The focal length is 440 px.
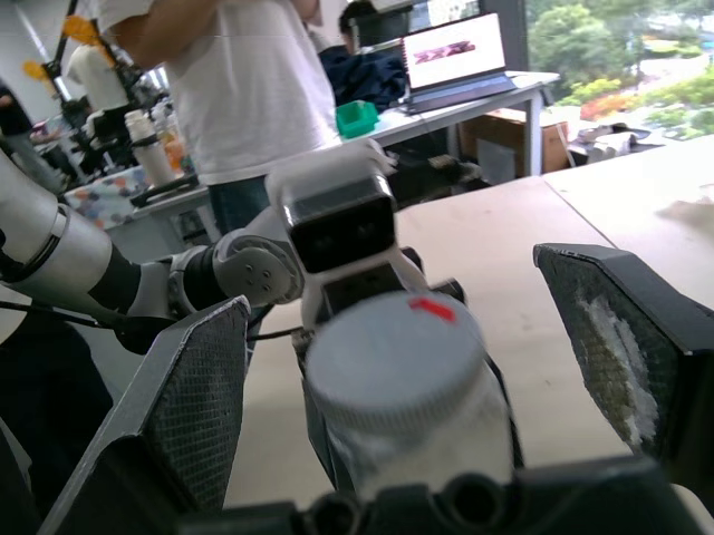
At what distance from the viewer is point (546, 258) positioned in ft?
0.326

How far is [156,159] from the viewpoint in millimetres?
1200

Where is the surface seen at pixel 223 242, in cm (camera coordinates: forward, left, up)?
(30.7, 8.9, 1.7)

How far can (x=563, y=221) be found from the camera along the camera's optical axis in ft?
1.893

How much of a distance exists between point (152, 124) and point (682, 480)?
137.2 centimetres

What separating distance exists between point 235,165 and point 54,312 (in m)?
0.720

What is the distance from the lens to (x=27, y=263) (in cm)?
25.6

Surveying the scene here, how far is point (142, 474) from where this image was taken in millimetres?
62

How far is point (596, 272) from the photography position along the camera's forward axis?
77 mm

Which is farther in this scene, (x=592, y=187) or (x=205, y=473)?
(x=592, y=187)

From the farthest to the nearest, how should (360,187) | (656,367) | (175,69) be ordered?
(175,69) → (360,187) → (656,367)

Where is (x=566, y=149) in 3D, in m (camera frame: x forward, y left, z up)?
(1.388, -0.681, 0.373)

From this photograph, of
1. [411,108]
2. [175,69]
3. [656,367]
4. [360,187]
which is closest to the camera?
[656,367]

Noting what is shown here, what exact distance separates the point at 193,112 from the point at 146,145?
1.018 feet

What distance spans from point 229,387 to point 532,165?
1450 mm

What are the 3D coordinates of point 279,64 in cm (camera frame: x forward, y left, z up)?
(93.6, 15.5, 43.5)

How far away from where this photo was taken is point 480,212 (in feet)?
2.124

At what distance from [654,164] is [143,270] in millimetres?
702

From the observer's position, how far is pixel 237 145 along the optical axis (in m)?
0.959

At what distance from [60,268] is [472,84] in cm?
138.4

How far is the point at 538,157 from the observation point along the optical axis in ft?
4.444

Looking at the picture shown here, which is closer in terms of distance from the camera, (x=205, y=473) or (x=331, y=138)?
(x=205, y=473)
